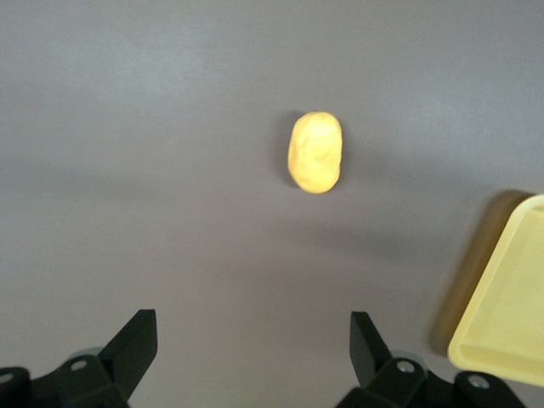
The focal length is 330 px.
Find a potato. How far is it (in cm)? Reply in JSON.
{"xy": [316, 152], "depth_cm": 35.3}
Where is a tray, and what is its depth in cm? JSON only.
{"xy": [503, 317], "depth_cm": 45.3}
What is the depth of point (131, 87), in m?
0.387
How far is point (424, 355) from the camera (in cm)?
47.4
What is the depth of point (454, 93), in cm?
38.0
